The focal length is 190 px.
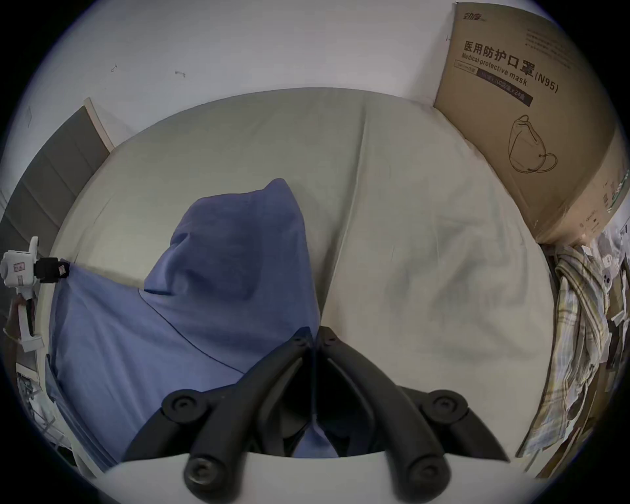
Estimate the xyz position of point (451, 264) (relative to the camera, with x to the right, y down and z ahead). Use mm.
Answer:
(137, 12, 155)

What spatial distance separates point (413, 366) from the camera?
0.114m

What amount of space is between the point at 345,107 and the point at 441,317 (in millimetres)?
443

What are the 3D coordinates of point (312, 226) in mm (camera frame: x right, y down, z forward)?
(-2, -24, 174)

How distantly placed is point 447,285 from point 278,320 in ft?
0.507

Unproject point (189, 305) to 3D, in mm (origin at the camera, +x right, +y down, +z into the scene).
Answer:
(-107, 46, 132)

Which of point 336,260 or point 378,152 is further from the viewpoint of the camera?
point 378,152

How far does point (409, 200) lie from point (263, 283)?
18.1 cm

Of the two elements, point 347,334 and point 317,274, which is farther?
point 317,274

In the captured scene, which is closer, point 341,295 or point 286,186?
point 341,295

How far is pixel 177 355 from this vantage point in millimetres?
115

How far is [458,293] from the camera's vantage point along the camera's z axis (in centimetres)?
14.1

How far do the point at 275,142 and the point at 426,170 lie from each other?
0.232 m

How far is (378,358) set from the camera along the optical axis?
0.390 ft

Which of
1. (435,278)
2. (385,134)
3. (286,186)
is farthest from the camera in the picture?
(385,134)

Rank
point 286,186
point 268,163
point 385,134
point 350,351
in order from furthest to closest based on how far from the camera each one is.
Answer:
point 385,134 > point 268,163 > point 286,186 > point 350,351

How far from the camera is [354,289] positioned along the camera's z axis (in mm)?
145

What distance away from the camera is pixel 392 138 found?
0.879 feet

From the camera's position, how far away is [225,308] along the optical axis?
13.6cm

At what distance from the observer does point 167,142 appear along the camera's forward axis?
30.8cm

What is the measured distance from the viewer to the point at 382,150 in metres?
0.244

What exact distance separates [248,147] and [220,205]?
0.135 metres

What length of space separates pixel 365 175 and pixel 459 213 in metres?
0.133
